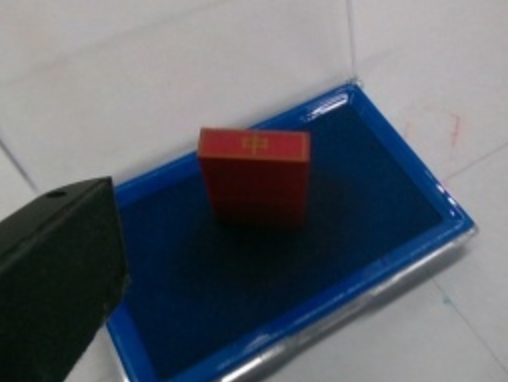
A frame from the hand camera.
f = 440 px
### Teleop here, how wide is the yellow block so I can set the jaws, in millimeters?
This image doesn't seem to have a yellow block in it.

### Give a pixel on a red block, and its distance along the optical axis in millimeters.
<255, 177>, 134 millimeters

